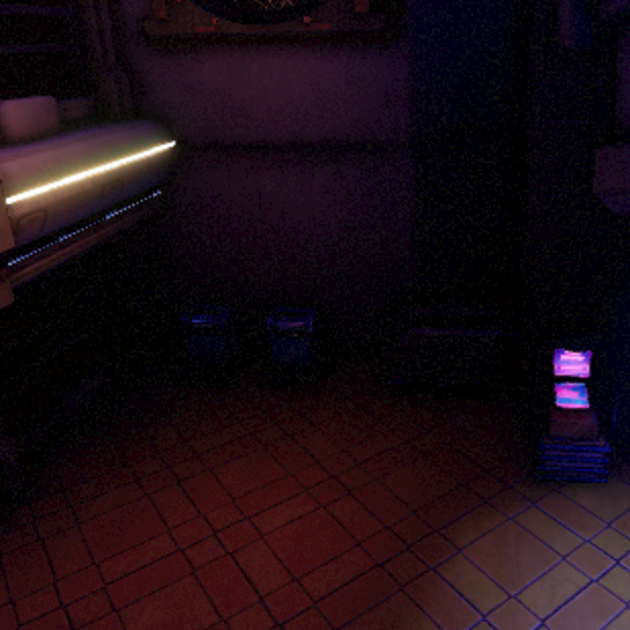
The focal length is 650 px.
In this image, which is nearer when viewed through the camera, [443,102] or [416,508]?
[416,508]

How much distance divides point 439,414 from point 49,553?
18.9 ft

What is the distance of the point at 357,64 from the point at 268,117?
1.91 metres

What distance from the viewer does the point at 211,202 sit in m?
12.7

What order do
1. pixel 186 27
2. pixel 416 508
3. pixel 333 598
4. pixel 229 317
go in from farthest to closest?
pixel 229 317 → pixel 186 27 → pixel 416 508 → pixel 333 598

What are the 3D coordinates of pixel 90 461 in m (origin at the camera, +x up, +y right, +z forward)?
(-2.14, -3.26, 10.71)

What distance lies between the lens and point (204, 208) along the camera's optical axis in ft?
42.0

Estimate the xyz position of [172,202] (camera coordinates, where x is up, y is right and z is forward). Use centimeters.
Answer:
(221, -263, 1291)

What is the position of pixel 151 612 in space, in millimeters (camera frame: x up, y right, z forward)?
(-3239, -1713, 7905)

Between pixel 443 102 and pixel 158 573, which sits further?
pixel 443 102

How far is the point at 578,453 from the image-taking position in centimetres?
874

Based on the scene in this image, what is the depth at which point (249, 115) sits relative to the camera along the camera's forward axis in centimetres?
1180

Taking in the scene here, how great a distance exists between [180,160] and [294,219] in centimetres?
238

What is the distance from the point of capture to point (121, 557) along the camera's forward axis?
8754 mm

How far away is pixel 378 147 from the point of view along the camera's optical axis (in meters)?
11.5

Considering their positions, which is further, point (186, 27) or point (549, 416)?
point (186, 27)

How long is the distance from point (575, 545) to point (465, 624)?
182 centimetres

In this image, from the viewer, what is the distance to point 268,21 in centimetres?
1044

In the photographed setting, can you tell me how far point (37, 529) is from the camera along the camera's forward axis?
372 inches

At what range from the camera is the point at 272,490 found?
31.4 ft

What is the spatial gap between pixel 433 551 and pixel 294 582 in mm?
1682

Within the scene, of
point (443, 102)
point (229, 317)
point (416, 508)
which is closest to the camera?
point (416, 508)

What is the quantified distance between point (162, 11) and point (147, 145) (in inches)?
87.0
